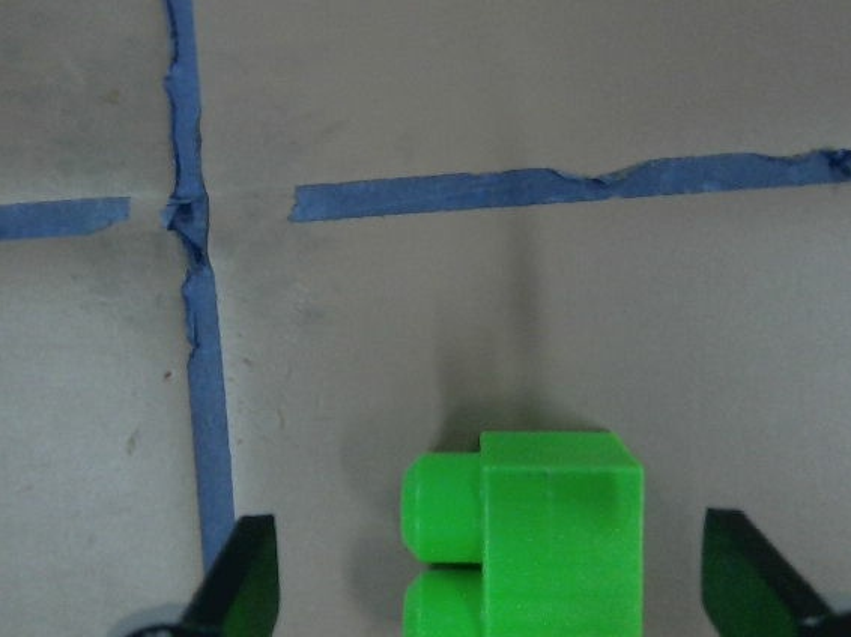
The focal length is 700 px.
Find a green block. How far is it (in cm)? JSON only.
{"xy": [537, 513], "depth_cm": 16.5}
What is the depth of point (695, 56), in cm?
18.8
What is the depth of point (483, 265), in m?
0.193
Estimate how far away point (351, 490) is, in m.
0.198
